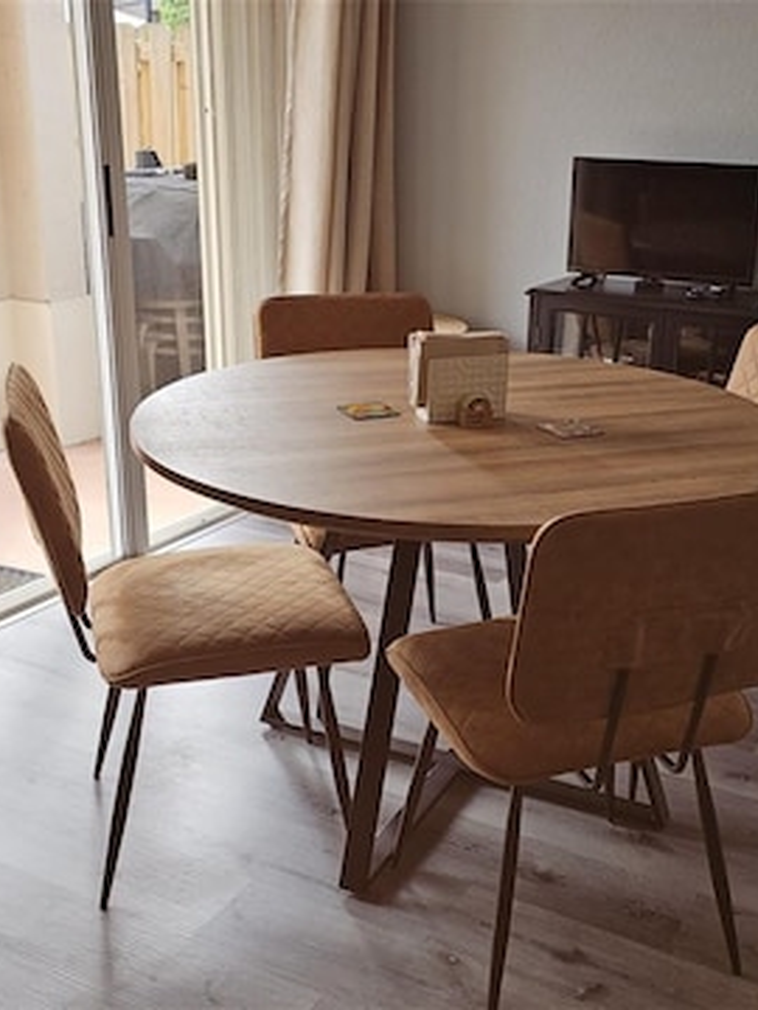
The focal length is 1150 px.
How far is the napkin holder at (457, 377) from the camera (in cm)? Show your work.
Endpoints: (408, 377), (508, 377)
True size ≈ 18.3 cm
Apparent size = 508 - 408 = 100 px
Depth = focal length * true size / apparent size = 1150 * 18.3 / 100 = 210.4 cm
